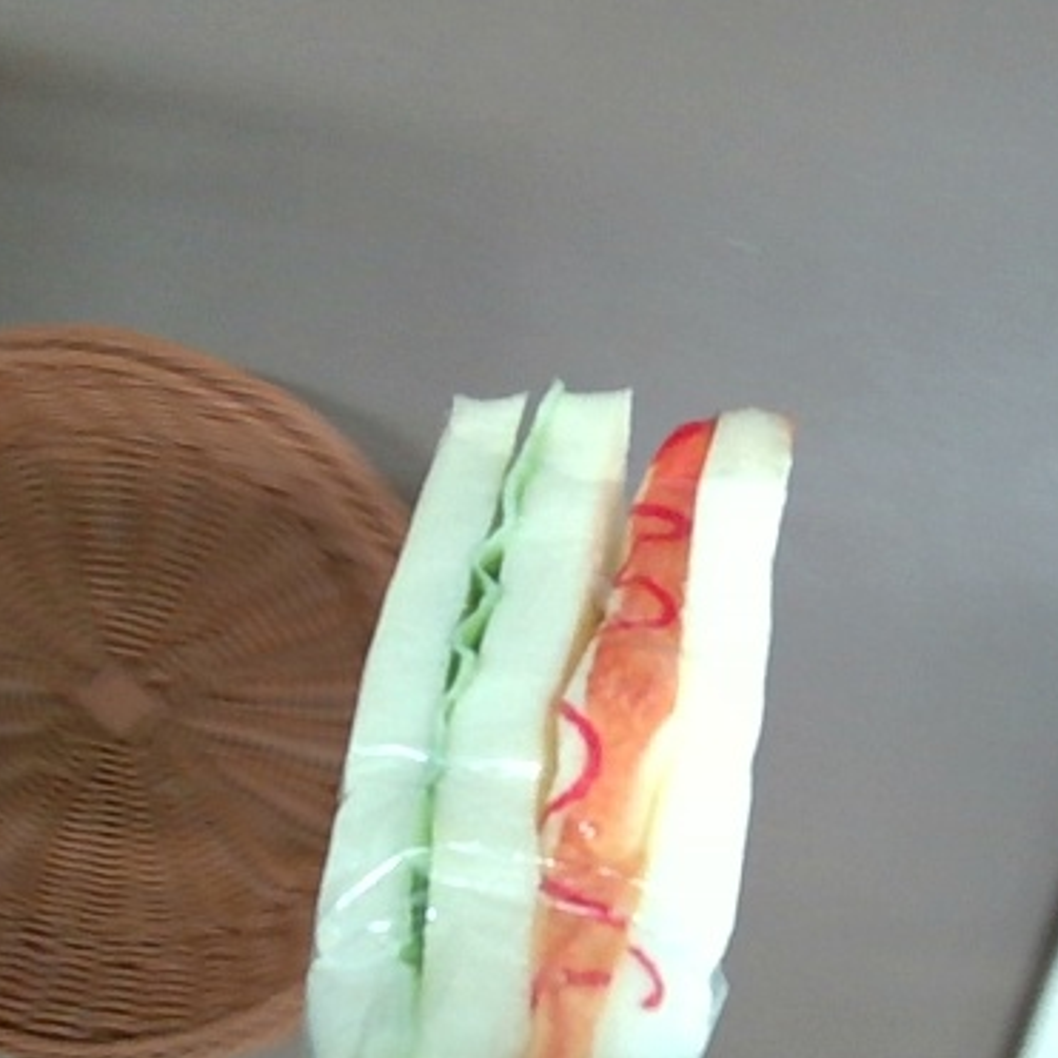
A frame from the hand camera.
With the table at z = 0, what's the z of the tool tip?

I'd estimate 31.5 centimeters.

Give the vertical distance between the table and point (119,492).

Its height is 1.5 centimeters.

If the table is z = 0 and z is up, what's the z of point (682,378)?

It's 0.0 centimeters up.

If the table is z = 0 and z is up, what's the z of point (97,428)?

Its height is 1.5 centimeters.

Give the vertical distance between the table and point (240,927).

Its height is 1.9 centimeters.

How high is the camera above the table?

The camera is at 46.5 centimeters.

